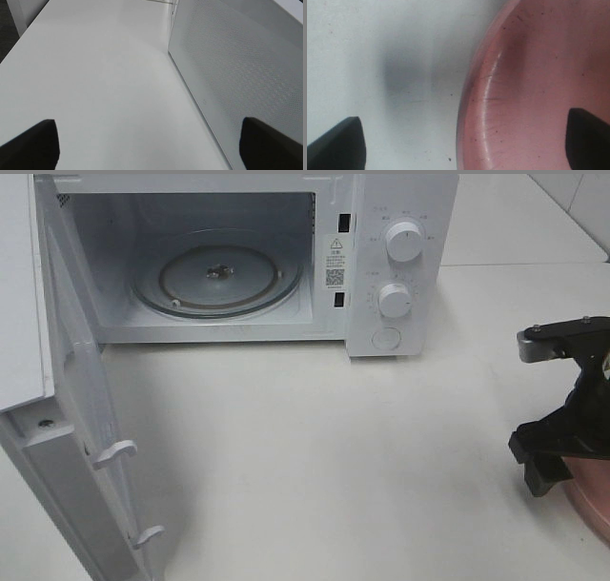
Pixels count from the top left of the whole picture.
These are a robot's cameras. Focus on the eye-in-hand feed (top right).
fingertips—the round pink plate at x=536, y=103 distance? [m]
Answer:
0.059 meters
